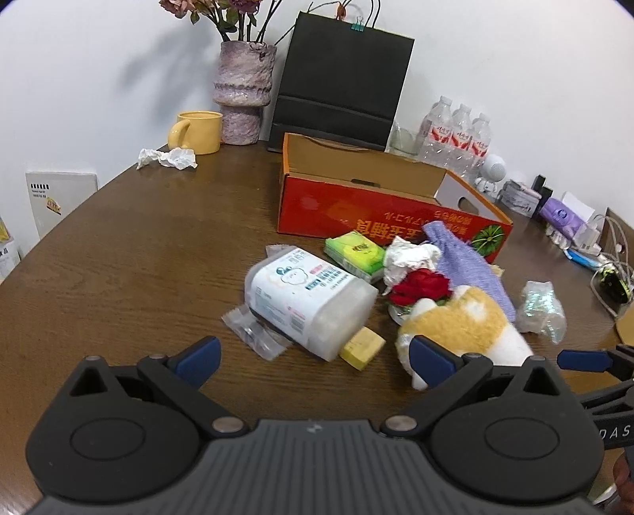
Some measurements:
The picture puts the point at column 102, row 354 at a depth of 16.8cm.
Seen from the camera, of the point at column 438, row 361 and the point at column 234, row 74 the further one is the point at column 234, row 74.
Of the point at column 370, row 35 and the point at column 466, row 63, the shallower in depth is the point at column 370, row 35.
In camera coordinates, the point at column 241, row 157 has a depth of 55.1cm.
